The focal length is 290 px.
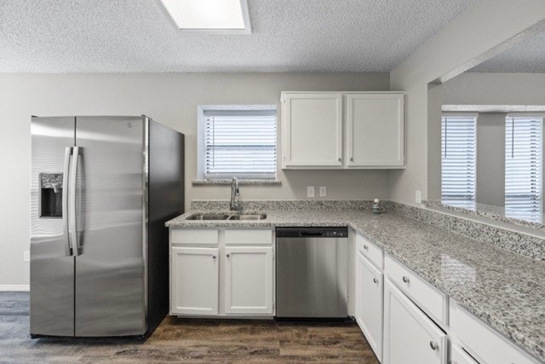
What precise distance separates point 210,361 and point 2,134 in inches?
128

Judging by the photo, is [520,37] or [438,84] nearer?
[520,37]

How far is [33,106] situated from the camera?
3.12 m

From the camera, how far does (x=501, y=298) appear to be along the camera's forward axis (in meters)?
0.96

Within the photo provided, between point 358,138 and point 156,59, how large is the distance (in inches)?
81.7

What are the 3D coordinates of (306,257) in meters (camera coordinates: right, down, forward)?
(0.29, 0.63, 2.39)

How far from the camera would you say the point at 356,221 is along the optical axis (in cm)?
240

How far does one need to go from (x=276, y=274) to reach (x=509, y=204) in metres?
3.05

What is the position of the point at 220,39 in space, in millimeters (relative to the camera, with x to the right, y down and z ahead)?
(-422, -1165, 2363)

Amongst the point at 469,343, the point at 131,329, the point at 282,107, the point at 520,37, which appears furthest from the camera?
the point at 282,107

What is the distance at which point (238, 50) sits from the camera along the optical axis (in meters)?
2.58

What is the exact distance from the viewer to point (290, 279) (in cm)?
241

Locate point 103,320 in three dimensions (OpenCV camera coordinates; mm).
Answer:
(-1279, 1051, 2184)

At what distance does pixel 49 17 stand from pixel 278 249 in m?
2.40

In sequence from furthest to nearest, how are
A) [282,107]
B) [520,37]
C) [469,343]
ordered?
[282,107] > [520,37] > [469,343]

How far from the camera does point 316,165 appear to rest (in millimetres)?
2777

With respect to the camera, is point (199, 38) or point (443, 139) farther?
point (443, 139)

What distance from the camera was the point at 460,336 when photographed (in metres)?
1.04

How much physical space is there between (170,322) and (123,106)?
225 cm

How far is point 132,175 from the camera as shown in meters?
2.15

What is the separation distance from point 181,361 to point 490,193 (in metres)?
3.62

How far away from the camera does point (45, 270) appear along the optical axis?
7.22ft

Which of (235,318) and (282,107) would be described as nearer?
(235,318)
